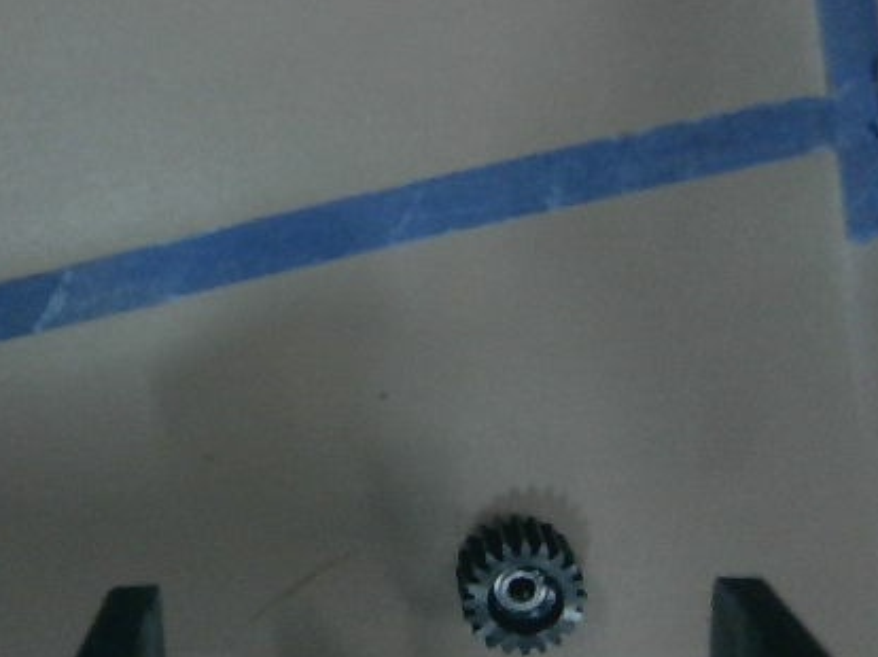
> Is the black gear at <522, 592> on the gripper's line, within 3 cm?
yes
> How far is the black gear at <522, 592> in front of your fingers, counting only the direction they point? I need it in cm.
1.9
